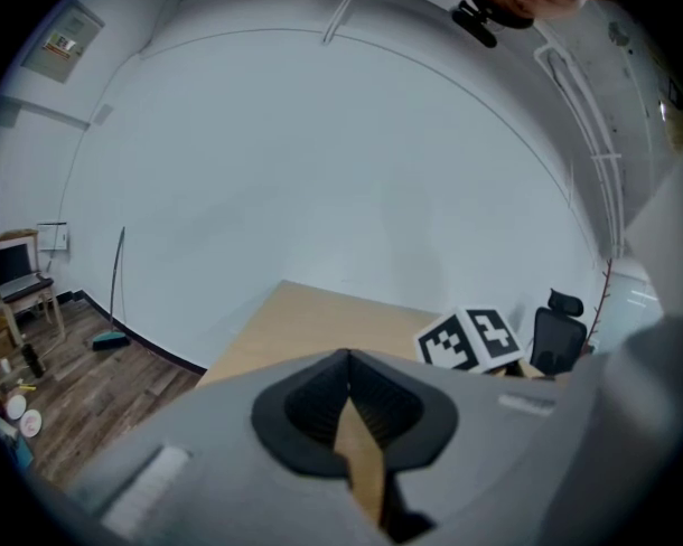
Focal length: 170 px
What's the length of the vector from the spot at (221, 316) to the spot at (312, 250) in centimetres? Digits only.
55.0

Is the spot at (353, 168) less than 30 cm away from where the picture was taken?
No

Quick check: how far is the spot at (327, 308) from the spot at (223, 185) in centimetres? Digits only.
66.7

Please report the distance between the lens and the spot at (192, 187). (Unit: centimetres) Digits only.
55.0

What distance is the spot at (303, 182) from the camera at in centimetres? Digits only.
62.4

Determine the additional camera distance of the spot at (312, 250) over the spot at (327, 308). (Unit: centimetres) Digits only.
12.5

